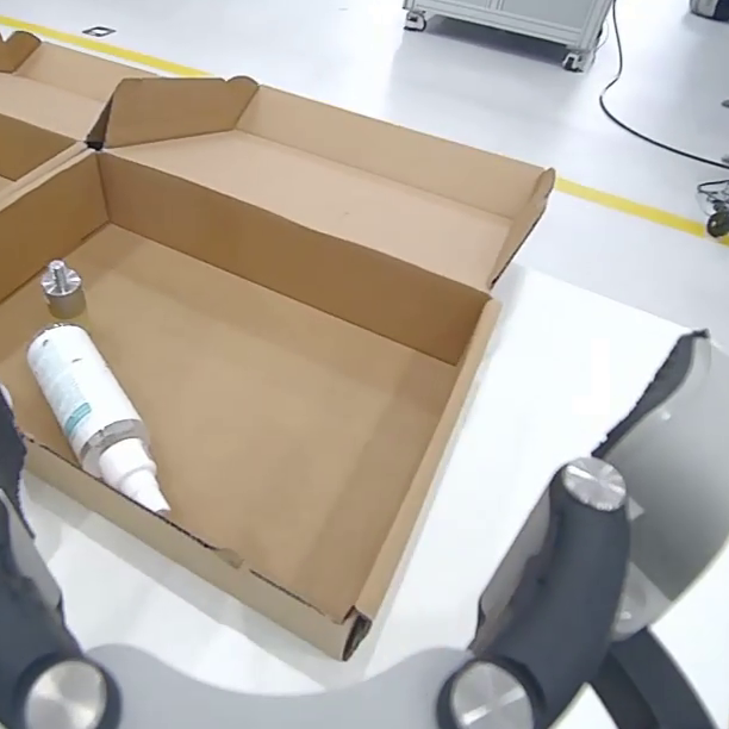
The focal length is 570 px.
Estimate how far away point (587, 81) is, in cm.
220.5
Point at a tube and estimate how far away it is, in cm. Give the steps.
Position in the image: (86, 412)
Edges: (68, 444), (132, 407)
Span in pixels = sqrt((132 - 68)^2 + (444 - 407)^2) = 74 px
Actual span: about 3.9 cm
Depth = focal length * actual span / span in pixels = 570 * 3.9 / 74 = 30.0 cm
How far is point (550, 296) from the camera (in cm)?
46.3
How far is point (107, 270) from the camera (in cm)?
44.5
